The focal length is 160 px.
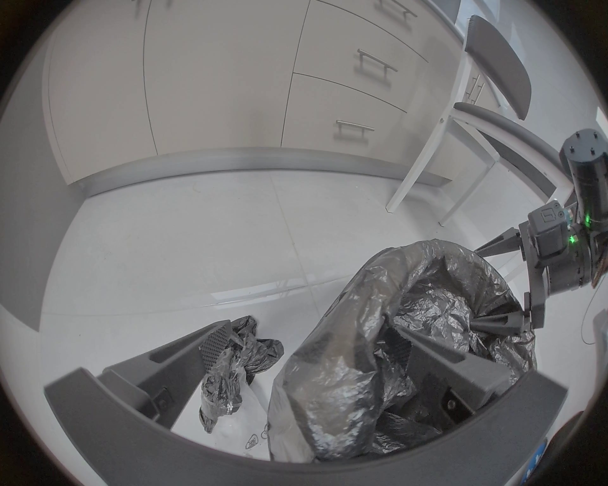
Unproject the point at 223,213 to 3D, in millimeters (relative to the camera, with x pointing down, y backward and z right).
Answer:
(-78, -401, -211)

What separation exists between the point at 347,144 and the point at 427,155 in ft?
0.901

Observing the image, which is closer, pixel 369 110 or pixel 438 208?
pixel 369 110

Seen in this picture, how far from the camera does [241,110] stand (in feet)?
1.132

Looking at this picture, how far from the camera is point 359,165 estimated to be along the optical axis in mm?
684

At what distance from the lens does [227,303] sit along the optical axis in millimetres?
269

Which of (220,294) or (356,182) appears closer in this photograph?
(220,294)

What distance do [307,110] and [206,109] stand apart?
27.8 centimetres

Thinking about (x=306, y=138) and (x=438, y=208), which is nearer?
(x=306, y=138)

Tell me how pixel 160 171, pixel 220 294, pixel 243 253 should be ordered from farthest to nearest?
pixel 160 171
pixel 243 253
pixel 220 294

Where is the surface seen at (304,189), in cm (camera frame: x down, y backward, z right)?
(-18.3, -54.2, 0.2)

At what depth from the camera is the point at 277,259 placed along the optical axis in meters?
0.351

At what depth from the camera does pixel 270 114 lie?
1.245 feet

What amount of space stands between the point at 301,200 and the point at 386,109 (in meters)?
0.454

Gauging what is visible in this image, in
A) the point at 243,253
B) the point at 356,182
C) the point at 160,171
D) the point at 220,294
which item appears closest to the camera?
the point at 220,294

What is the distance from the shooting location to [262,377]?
0.206m

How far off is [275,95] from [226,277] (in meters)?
0.468

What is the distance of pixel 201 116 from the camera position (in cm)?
31.9

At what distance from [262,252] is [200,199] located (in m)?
0.263

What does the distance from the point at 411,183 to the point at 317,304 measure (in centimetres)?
49.1

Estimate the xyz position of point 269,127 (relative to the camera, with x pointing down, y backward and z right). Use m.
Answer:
(-0.336, -0.409, -0.099)

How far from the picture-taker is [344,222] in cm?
47.7

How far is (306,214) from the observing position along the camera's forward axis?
46.2 centimetres
